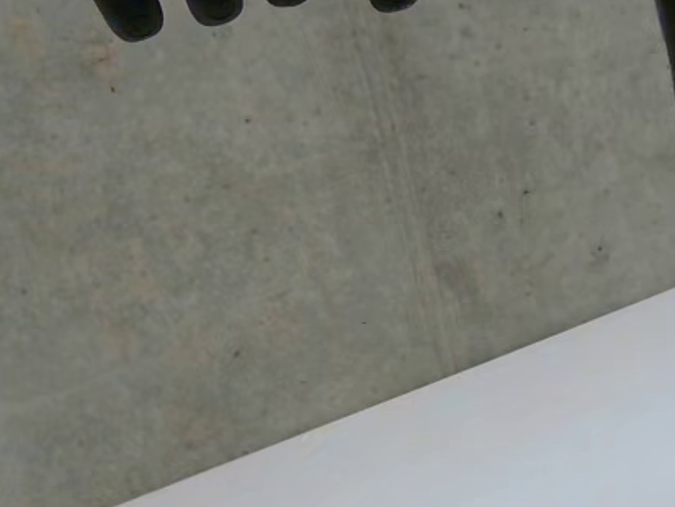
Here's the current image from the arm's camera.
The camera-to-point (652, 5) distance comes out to 70.3 centimetres.
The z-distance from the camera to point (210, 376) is 65.3 centimetres.
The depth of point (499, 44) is 66.9 centimetres.
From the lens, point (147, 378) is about 64.2 centimetres away.
